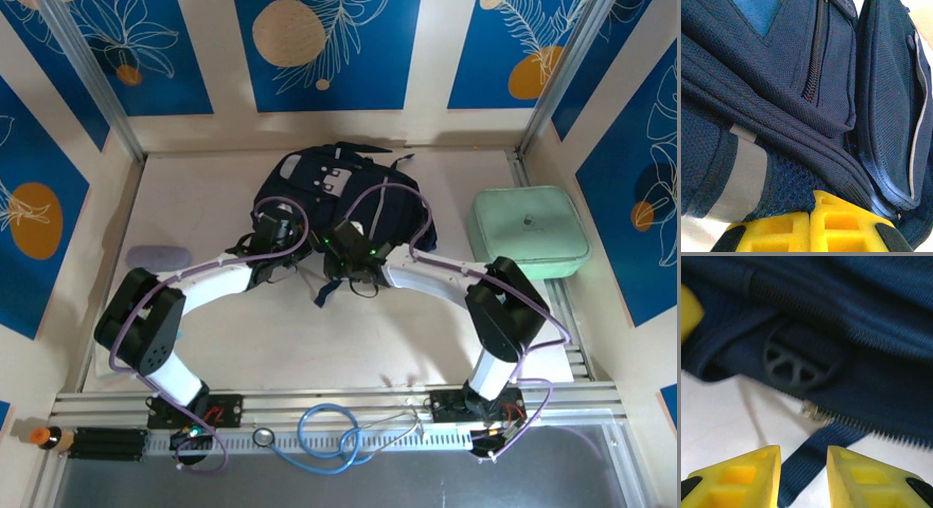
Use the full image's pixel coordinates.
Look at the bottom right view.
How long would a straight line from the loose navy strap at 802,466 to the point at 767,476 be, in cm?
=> 9.4 cm
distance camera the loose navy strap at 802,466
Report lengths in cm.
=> 15.3 cm
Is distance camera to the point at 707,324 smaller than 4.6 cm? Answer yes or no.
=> No
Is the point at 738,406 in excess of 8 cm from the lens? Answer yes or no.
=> Yes
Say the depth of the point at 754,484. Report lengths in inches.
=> 2.4 in
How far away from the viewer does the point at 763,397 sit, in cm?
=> 18.3 cm
